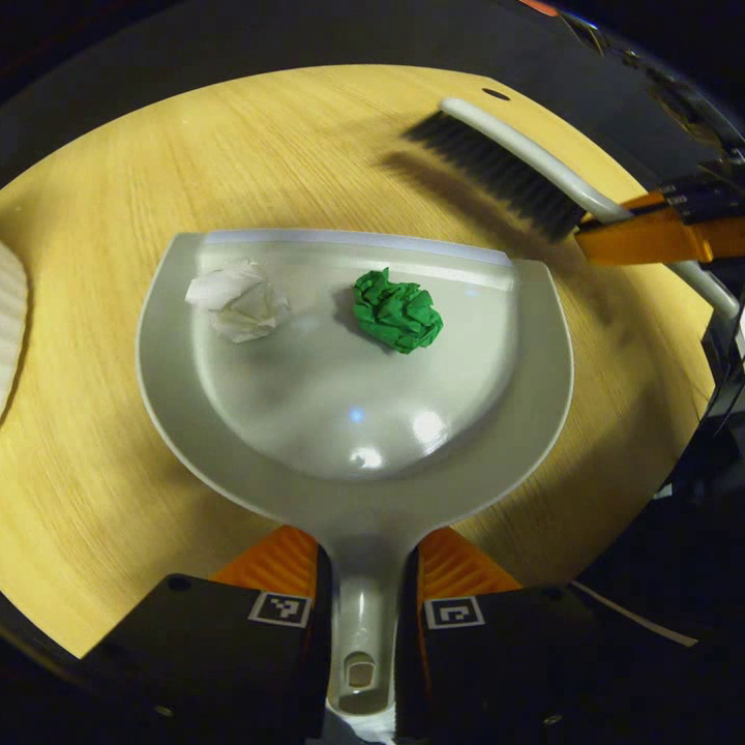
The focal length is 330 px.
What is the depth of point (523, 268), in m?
0.163
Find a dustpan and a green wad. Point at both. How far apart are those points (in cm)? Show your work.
Dustpan: pixel (356, 414), depth ≈ 15.8 cm
Green wad: pixel (396, 310), depth ≈ 14.9 cm
Offset in the image plane ≈ 5.8 cm
Depth offset = 15.8 - 14.9 = 0.9 cm
Distance = √(offset in the image plane² + depth offset²) = √(5.8² + 0.9²) = 5.9 cm
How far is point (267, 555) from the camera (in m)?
0.093
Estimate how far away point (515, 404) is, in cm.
15.1
